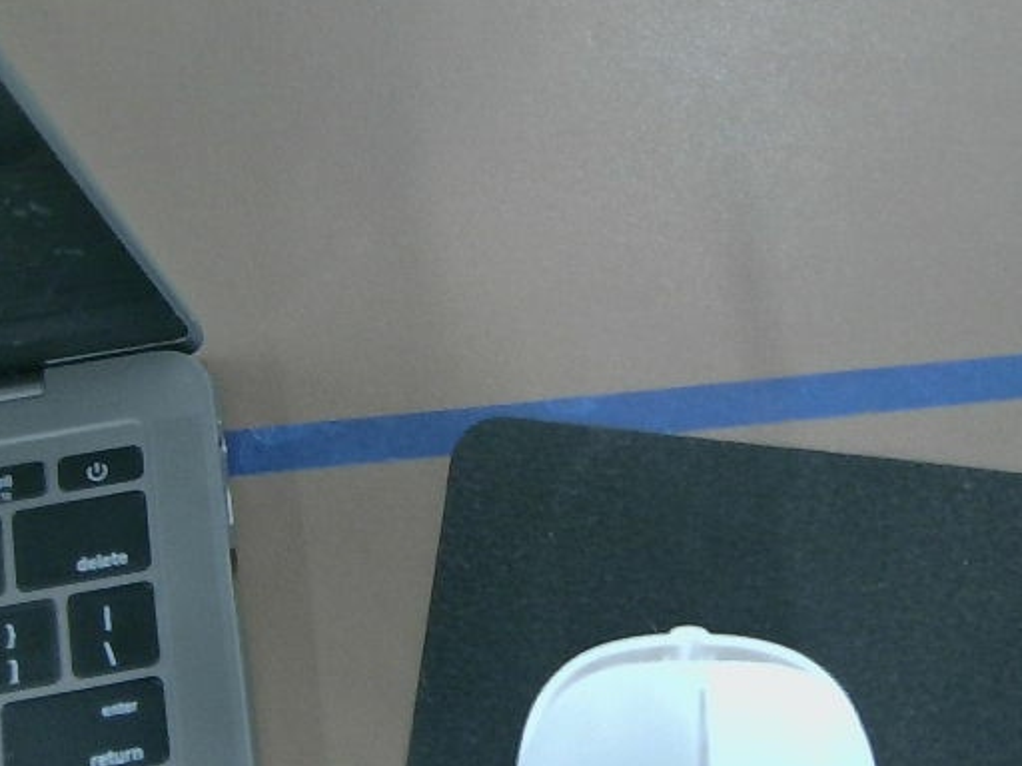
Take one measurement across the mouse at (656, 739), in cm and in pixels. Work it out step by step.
Actual size ≈ 5.8 cm
Edges: (521, 739), (869, 739)
Size in pixels = 869 - 521 = 348 px
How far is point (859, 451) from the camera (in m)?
0.206
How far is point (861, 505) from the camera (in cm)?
20.3
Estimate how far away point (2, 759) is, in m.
0.180
